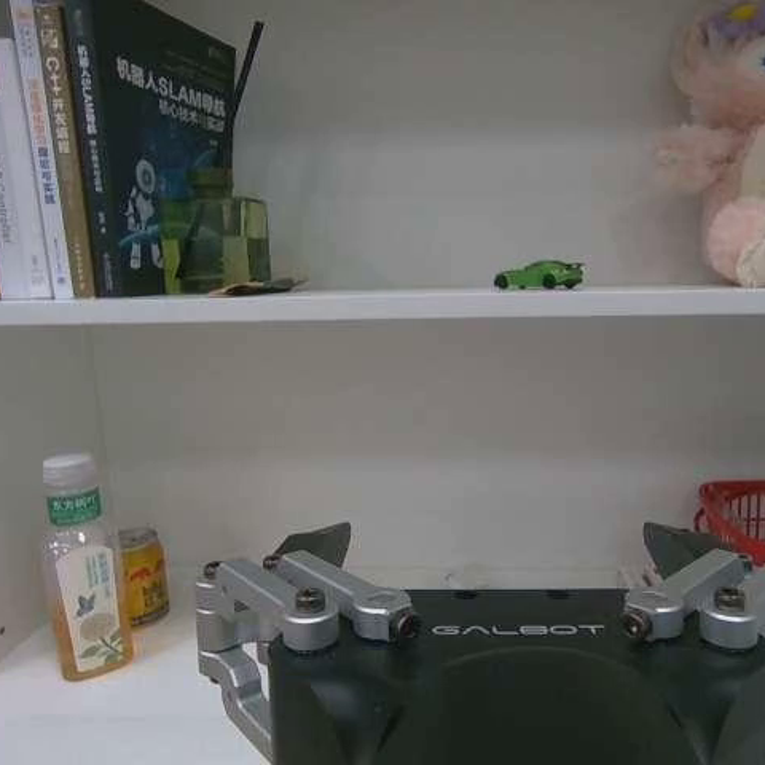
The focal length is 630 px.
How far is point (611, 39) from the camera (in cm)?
64.8
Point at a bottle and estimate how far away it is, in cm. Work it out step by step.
Position in the image: (83, 572)
Opposite edges: (64, 456), (99, 675)
Apparent size = √((99 − 64)² + (675 − 456)²) = 222 px
True size ≈ 20.6 cm
Distance from the camera = focal length × true size ÷ apparent size = 630 × 20.6 ÷ 222 = 58.5 cm
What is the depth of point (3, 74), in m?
0.508
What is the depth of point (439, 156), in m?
0.680
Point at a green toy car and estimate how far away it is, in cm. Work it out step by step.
Position in the image: (547, 274)
Opposite edges: (498, 275), (582, 275)
Apparent size = 582 − 498 = 84 px
True size ≈ 7.6 cm
Distance from the camera = focal length × true size ÷ apparent size = 630 × 7.6 ÷ 84 = 57.0 cm
